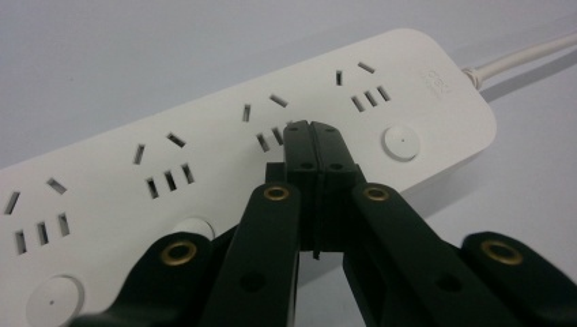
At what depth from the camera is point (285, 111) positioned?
0.378 ft

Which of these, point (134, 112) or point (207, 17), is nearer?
point (134, 112)

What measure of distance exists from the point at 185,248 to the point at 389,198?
0.05 m

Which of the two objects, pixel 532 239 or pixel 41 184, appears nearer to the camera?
pixel 41 184

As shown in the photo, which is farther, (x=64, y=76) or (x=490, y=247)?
(x=64, y=76)

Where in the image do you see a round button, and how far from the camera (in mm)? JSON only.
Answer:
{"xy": [400, 142], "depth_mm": 111}

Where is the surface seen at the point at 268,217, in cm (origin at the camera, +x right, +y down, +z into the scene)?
(-0.4, 1.2, 6.8)

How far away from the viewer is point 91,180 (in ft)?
0.33

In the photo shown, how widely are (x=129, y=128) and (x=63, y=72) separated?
0.08 m

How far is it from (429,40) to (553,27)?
123mm

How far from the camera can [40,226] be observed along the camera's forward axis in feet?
0.31

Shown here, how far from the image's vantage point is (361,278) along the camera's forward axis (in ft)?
0.25

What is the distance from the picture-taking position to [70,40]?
16.3 cm

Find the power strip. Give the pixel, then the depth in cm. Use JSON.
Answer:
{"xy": [204, 136], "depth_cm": 10.9}

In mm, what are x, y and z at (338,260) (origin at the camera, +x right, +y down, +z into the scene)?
(22, 42, 126)

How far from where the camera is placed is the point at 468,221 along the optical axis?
0.446 feet

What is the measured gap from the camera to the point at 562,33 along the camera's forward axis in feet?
0.61

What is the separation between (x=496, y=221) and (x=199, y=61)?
17.0 centimetres

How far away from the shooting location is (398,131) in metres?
0.11
